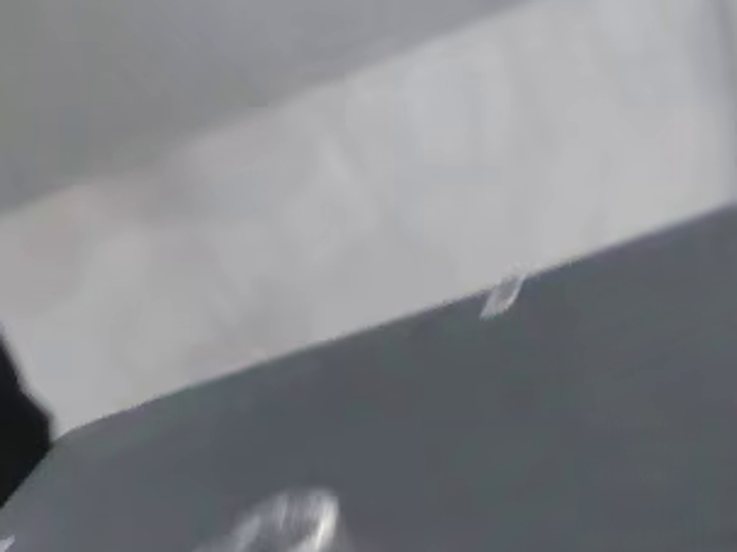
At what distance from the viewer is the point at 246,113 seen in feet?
6.538

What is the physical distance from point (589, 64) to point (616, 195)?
0.178 m

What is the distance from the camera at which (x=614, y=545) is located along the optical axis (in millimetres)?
575

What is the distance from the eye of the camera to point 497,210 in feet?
6.496

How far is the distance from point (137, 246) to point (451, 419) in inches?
55.56

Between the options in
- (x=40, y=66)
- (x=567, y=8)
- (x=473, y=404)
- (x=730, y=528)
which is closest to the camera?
(x=730, y=528)

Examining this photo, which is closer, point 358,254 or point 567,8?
point 567,8

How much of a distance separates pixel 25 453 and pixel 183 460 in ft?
2.495

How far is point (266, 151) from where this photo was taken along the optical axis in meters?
2.011

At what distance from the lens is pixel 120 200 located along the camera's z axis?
82.12 inches

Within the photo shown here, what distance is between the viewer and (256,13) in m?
1.934

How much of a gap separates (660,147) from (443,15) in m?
0.320

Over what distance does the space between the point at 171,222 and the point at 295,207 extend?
18.1 centimetres

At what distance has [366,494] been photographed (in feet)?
2.360

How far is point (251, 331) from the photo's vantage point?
83.97 inches

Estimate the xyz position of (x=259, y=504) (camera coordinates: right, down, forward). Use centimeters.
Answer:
(-5.7, 11.9, 76.8)

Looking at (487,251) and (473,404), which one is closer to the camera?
(473,404)

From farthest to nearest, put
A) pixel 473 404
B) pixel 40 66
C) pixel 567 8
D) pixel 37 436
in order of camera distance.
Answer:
pixel 40 66, pixel 567 8, pixel 37 436, pixel 473 404

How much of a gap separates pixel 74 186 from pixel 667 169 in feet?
2.658

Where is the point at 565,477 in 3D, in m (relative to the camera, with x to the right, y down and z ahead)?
(0.086, 0.089, 0.643)

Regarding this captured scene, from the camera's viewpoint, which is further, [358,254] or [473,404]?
[358,254]

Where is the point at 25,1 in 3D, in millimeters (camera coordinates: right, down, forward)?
(-443, -355, 1991)

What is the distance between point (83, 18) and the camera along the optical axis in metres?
1.985
